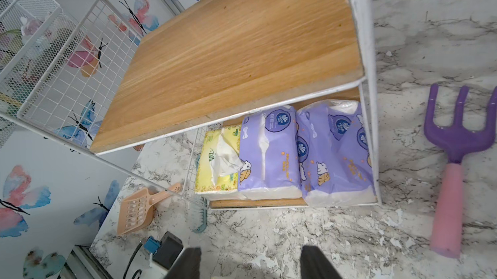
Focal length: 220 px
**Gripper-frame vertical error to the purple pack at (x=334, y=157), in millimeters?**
72 millimeters down.

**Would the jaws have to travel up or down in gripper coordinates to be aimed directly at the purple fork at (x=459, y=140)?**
Down.

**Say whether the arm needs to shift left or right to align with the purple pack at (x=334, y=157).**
Right.

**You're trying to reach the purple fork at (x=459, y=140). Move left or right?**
Right.

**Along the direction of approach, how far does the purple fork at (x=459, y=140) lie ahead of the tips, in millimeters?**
194 millimeters.

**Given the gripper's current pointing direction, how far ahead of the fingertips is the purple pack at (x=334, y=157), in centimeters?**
19.9 centimeters.

